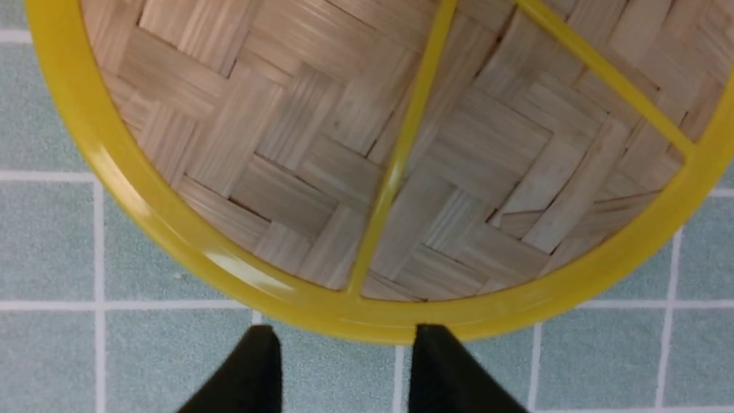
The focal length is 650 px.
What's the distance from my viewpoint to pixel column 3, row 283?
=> I'd estimate 184 mm.
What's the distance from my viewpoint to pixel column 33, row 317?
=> I'd estimate 187 mm.
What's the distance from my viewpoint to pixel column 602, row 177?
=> I'd estimate 202 mm.
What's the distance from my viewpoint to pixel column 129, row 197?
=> I'd estimate 172 mm.
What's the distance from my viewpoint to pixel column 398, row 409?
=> I'd estimate 216 mm.
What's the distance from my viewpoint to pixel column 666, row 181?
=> I'd estimate 206 mm.
